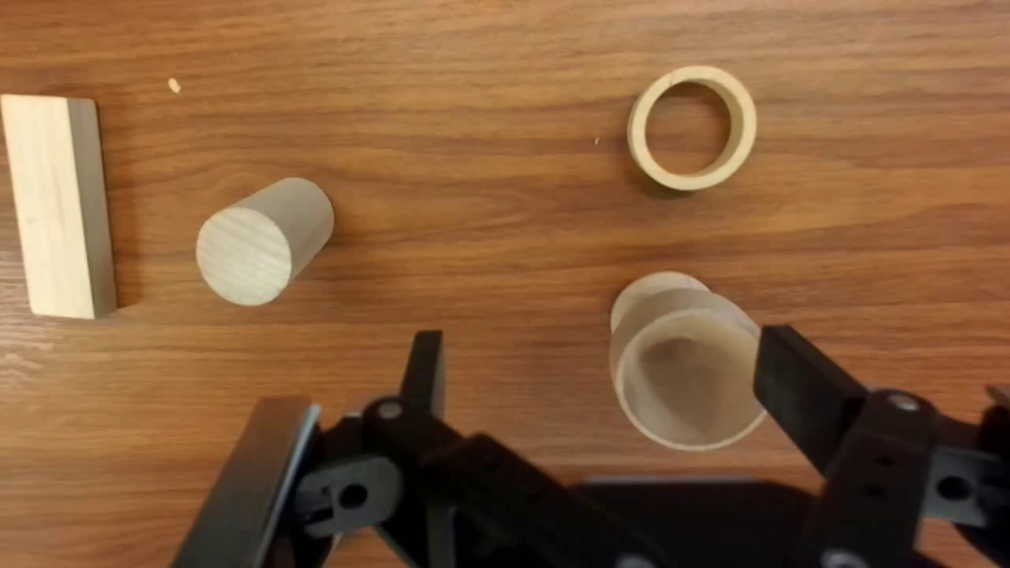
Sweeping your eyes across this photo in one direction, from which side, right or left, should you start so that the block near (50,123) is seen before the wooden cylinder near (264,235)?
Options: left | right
left
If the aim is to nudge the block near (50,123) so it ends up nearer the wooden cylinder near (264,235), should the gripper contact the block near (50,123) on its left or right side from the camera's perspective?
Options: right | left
left
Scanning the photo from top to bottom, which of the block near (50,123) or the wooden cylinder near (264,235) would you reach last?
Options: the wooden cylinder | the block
the wooden cylinder
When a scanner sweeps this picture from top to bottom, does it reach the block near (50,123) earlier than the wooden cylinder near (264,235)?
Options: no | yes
yes
